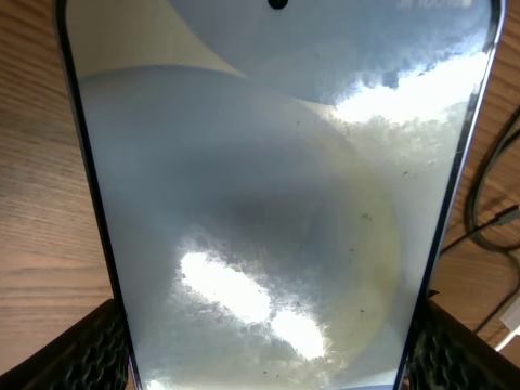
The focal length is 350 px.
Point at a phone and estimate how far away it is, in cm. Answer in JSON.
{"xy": [276, 113], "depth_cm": 6.9}
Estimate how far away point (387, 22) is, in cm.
6.2
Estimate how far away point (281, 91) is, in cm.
6.8
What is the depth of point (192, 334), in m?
0.091
